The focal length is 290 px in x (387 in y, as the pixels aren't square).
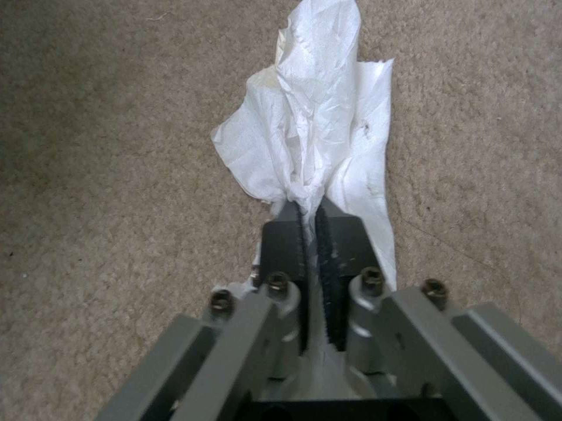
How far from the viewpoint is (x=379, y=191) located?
0.138 meters

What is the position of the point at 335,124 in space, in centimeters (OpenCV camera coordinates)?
(2.6, -3.1, 13.9)

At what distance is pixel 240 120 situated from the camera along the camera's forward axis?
0.153 metres

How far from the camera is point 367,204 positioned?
136 mm

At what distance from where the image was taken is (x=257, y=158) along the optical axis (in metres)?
0.147

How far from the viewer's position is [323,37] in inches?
5.50

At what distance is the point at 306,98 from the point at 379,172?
45mm

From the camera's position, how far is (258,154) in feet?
0.484

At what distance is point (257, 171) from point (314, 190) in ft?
0.101

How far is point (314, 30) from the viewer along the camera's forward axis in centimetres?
14.1

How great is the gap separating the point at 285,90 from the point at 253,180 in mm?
38

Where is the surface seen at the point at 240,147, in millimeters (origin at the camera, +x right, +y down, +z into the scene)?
(-22, -24, 148)

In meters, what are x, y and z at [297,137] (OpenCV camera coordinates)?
(0.008, -0.026, 0.139)

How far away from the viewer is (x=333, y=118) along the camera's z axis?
0.456ft

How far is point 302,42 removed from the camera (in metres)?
0.143
